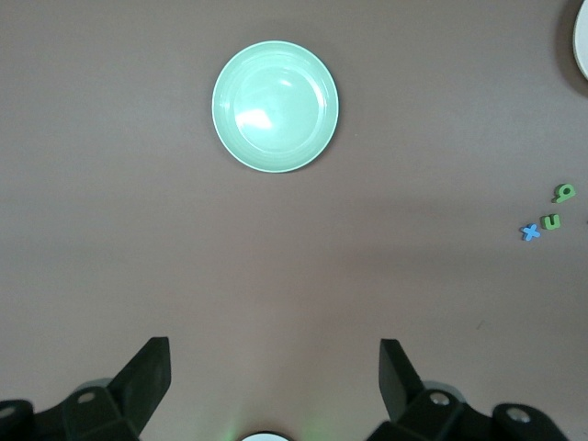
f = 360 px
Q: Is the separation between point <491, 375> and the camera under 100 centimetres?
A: yes
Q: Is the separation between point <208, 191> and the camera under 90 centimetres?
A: yes
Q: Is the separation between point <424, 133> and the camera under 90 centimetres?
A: yes
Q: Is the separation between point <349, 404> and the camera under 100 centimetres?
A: yes
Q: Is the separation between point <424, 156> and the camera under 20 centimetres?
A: no
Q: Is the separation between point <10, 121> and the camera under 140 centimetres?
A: yes
